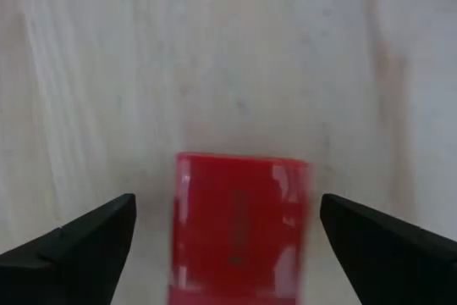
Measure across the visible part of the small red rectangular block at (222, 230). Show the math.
Actual span ≈ 4.3 cm
Edge pixels: (173, 227), (305, 236)
Span in the image = √((305 − 173)² + (236 − 227)²) = 132 px
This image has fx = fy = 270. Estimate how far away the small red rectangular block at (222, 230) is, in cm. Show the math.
Distance = focal length × actual span ÷ span in the image = 270 × 4.3 ÷ 132 = 8.8 cm
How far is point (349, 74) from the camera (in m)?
0.109
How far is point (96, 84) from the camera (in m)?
0.115
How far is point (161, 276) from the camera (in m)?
0.119
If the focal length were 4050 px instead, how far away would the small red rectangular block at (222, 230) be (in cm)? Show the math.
Distance = focal length × actual span ÷ span in the image = 4050 × 4.3 ÷ 132 = 131.9 cm
